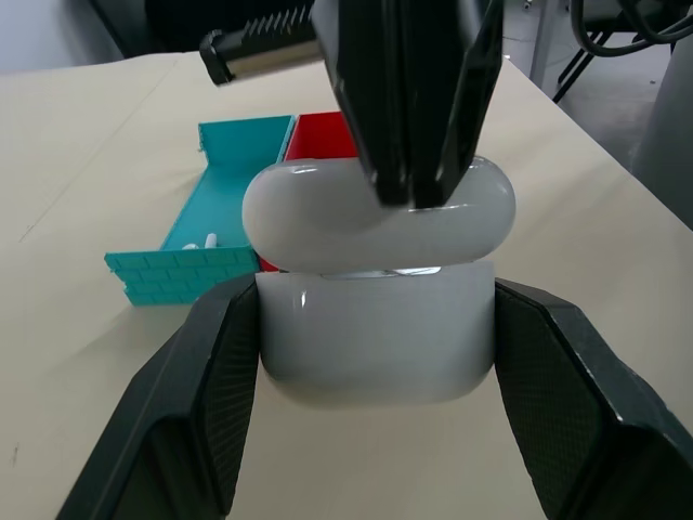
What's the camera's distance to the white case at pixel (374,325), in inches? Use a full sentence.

The distance from the camera to the white case at pixel (374,325) is 3.2 in.

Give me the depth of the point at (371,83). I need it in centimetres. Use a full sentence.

In this image, the depth of the point at (371,83) is roughly 6.4 cm.

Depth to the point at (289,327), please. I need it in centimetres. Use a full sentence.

The z-distance from the camera to the point at (289,327) is 8.5 cm.

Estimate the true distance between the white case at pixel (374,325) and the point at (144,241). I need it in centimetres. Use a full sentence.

Measured in 3D, the distance from the white case at pixel (374,325) to the point at (144,241) is 26.8 cm.

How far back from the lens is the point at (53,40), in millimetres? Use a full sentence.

Relative to the camera, the point at (53,40) sits at a depth of 887 mm.

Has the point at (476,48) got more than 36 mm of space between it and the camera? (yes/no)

yes

